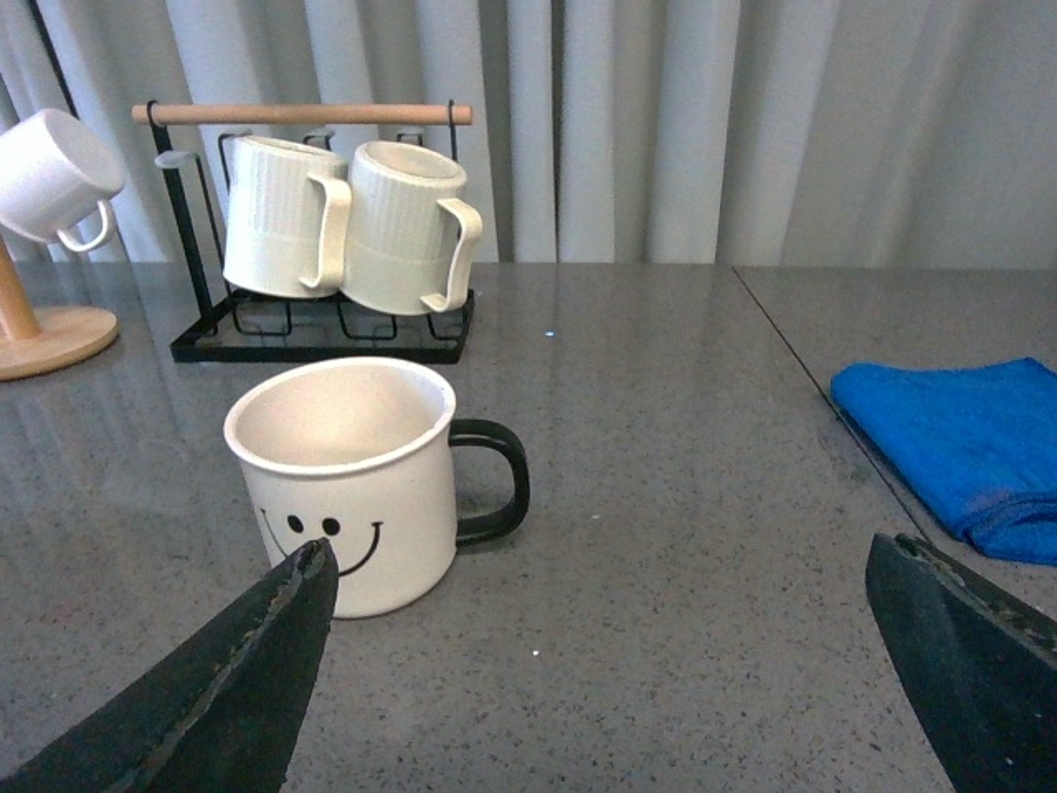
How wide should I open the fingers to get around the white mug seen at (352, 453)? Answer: Just about 4.3 in.
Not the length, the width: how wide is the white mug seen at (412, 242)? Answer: Approximately 3.4 in.
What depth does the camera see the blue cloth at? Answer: About 14.7 in.
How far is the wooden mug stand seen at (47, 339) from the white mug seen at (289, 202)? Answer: 10.2 in
